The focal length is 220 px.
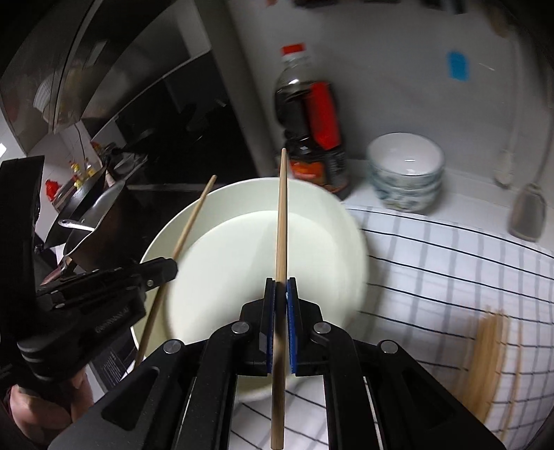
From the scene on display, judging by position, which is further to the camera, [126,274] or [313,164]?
[313,164]

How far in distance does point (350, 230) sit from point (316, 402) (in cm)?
18.9

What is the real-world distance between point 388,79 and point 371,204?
0.21m

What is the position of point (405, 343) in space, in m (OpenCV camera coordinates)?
(0.143, 0.129, 0.181)

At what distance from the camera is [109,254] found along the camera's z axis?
27.6cm

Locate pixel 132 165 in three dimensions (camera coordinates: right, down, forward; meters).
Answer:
(-0.797, -0.342, 0.968)

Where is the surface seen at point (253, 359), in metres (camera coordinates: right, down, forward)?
(-0.008, 0.046, 0.063)

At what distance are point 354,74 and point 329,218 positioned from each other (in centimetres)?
24.2

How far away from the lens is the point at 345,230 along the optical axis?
23.7 cm

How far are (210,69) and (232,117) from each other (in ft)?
0.33

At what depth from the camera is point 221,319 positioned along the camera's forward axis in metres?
0.24

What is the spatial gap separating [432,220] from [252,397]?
31.3cm

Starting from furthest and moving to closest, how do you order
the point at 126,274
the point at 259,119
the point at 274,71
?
the point at 259,119
the point at 274,71
the point at 126,274

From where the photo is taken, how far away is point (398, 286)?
229 millimetres

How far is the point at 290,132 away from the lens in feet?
0.99

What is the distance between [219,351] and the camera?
0.06m

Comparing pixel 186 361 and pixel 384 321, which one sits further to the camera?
pixel 384 321

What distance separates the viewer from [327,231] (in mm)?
288

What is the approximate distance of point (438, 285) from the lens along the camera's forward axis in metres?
0.21

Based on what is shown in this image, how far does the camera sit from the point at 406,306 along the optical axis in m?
0.21

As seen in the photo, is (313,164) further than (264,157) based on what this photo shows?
No

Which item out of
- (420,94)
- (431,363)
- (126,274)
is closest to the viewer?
(126,274)

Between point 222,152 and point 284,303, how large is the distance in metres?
0.37
